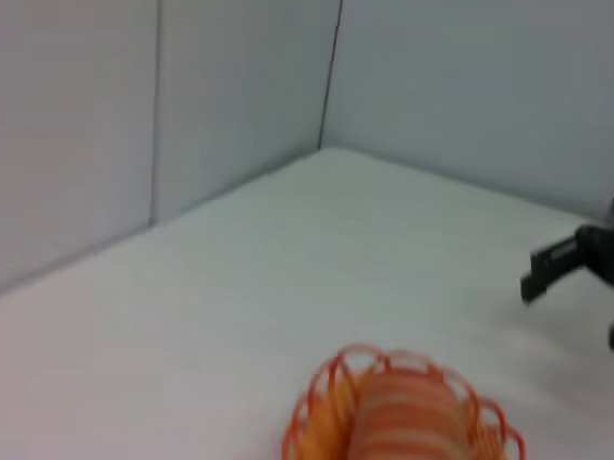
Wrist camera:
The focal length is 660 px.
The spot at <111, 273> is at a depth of 0.511 m.
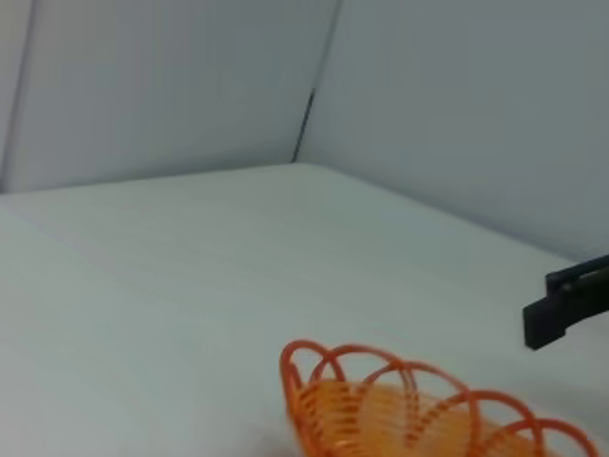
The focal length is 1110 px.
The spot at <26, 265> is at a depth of 0.544 m.
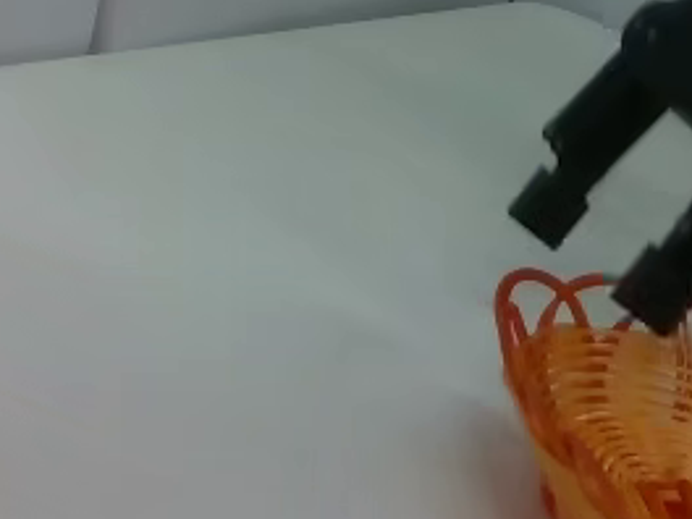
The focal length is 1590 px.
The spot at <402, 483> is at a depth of 0.394 m.
